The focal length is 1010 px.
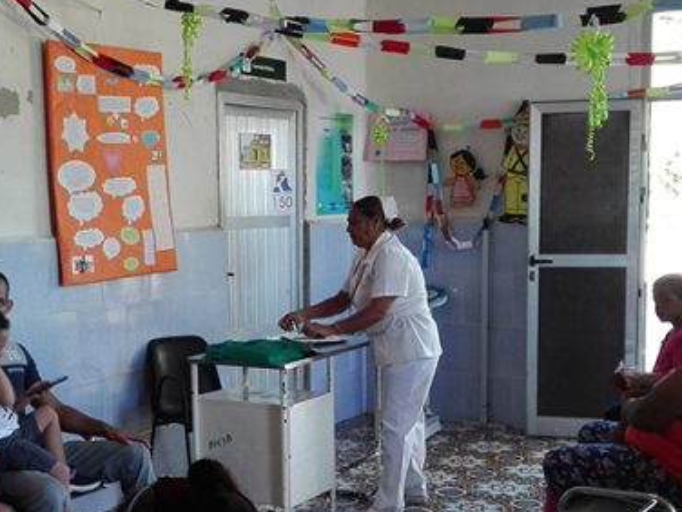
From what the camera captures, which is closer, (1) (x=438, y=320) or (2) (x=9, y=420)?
(2) (x=9, y=420)

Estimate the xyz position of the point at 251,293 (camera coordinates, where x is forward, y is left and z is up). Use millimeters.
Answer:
(5545, 498, -206)

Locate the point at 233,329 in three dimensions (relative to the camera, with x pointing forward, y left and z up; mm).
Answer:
(5359, 579, -394)

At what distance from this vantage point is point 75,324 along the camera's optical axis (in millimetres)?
4271

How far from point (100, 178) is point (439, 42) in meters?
2.73

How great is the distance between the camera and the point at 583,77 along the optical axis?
5985mm

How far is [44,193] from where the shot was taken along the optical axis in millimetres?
4177

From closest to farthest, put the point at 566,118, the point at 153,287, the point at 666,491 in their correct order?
the point at 666,491
the point at 153,287
the point at 566,118

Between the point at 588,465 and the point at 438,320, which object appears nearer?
the point at 588,465

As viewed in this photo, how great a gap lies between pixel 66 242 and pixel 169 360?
0.80 meters

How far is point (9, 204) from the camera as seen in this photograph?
402 centimetres

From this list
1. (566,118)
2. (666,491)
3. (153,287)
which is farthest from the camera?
(566,118)

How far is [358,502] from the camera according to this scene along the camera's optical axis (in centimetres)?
467

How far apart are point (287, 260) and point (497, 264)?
136cm

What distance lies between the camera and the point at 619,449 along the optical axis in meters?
3.37

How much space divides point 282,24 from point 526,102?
2146 mm

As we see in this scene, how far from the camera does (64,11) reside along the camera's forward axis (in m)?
4.27

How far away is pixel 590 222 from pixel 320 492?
261cm

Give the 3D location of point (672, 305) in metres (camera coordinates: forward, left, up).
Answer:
(4.07, -1.32, -0.20)

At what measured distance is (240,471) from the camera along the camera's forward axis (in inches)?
160

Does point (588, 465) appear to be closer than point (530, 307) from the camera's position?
Yes

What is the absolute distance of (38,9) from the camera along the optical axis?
3.94m

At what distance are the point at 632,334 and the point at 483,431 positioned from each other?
3.45 ft
